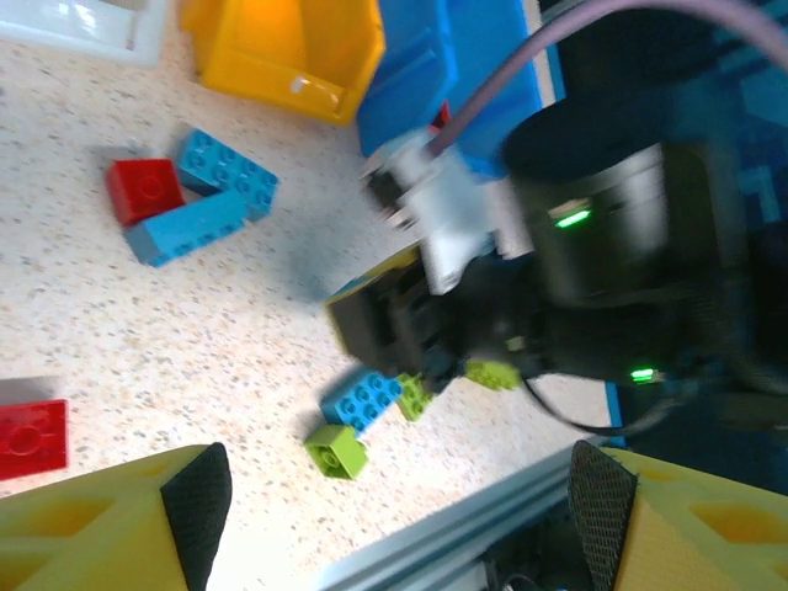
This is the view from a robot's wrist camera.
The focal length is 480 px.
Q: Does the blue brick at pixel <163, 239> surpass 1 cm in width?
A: yes
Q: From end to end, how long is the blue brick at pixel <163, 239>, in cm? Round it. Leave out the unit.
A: 7
